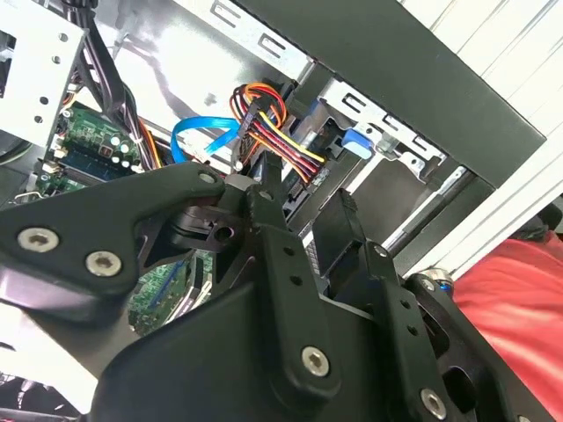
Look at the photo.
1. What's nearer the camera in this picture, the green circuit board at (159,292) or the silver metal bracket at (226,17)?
the silver metal bracket
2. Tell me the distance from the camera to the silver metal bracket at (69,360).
6.2 centimetres
